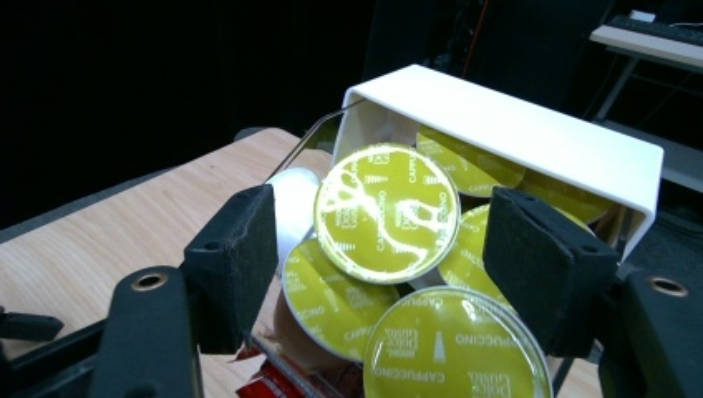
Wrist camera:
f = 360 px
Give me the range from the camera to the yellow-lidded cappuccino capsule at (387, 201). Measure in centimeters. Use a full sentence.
In this image, the depth of the yellow-lidded cappuccino capsule at (387, 201) is roughly 13.1cm.
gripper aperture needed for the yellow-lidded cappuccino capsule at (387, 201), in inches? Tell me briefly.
Measured across, the yellow-lidded cappuccino capsule at (387, 201) comes to 2.0in.
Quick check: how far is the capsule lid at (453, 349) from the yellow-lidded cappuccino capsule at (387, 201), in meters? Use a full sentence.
The segment joining the capsule lid at (453, 349) and the yellow-lidded cappuccino capsule at (387, 201) has a length of 0.053m.
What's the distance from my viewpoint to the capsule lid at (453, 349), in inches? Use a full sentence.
Seen from the camera, the capsule lid at (453, 349) lies at a depth of 4.2in.
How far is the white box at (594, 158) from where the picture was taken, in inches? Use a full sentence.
Looking through the camera, the white box at (594, 158) is about 5.8in away.
